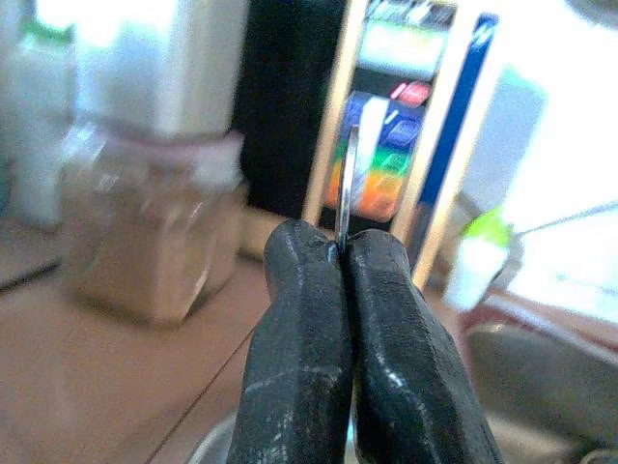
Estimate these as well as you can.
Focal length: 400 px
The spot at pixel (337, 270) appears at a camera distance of 7.8 cm.
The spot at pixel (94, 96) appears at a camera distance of 24.7 cm.
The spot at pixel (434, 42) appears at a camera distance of 31.2 cm.
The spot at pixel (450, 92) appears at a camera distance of 32.1 cm.
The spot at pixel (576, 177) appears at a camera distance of 46.3 cm.
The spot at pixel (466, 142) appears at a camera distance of 33.2 cm.
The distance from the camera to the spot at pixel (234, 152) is 30.7 cm.
